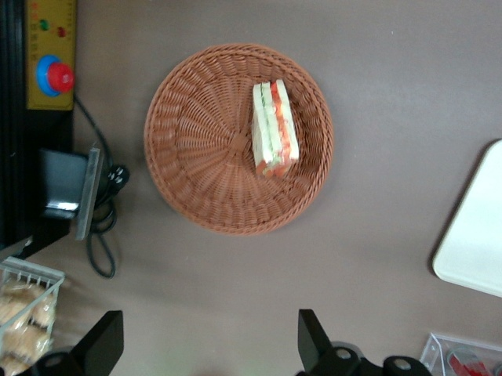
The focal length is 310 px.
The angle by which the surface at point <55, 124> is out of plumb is 3 deg.
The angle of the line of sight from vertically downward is 13 deg.
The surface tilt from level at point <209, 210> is 45 deg.
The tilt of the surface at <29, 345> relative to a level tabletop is 5 deg.
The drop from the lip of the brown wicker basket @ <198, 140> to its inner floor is 0.04 m.
